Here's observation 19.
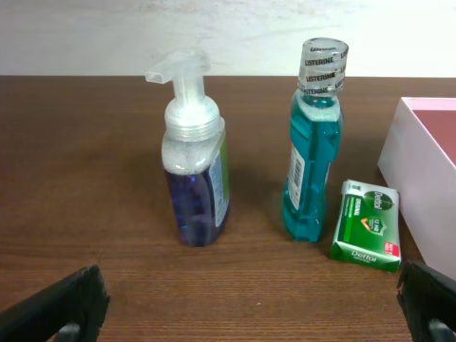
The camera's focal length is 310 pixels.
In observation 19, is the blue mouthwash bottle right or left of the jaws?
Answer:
right
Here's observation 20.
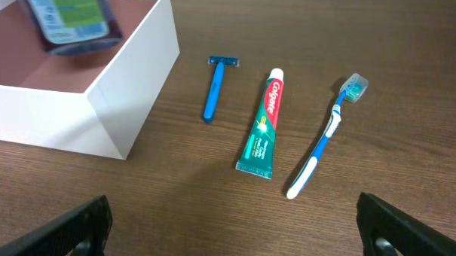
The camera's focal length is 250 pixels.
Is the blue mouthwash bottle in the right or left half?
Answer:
left
